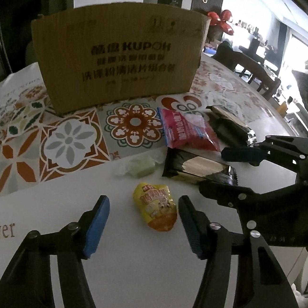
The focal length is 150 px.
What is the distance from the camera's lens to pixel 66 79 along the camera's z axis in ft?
0.461

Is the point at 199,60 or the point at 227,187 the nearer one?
the point at 227,187

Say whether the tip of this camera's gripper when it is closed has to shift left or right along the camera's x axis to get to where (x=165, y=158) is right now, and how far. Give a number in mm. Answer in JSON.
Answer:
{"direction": "right", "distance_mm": 21}

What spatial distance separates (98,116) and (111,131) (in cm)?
3.9

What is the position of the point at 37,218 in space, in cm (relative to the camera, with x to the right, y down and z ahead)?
(-11.6, 6.4, 10.1)

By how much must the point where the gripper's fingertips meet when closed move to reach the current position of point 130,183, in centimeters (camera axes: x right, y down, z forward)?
(-1.4, -1.2, 1.1)

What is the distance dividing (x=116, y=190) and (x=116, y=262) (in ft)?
0.227

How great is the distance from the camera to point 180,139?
6.07 inches

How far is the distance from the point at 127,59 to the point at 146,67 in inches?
1.24

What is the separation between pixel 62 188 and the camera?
0.411ft

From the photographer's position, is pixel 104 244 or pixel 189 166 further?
pixel 189 166

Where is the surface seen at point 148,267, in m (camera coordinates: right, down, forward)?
(-0.003, 0.097, 0.097)

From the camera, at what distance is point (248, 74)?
1.654ft

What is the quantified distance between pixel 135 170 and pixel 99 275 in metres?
0.109

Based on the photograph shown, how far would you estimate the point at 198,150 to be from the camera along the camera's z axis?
17.1 centimetres

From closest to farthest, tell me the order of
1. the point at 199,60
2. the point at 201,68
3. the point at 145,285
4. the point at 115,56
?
the point at 145,285, the point at 115,56, the point at 199,60, the point at 201,68

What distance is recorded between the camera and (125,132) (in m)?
0.176

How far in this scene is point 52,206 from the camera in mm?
112

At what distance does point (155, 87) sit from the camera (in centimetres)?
21.2

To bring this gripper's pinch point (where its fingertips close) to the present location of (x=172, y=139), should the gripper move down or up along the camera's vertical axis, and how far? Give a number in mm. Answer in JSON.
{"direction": "up", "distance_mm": 56}

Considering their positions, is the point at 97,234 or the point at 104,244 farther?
the point at 104,244

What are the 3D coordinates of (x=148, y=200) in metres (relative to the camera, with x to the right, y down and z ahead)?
(-0.005, 0.038, 0.117)

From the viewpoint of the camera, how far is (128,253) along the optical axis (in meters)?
0.102

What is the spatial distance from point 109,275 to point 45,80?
22.1 centimetres

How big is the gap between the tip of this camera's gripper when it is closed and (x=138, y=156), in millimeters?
49

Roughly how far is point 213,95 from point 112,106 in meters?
0.198

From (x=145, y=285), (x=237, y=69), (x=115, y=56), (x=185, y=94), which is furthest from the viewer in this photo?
(x=237, y=69)
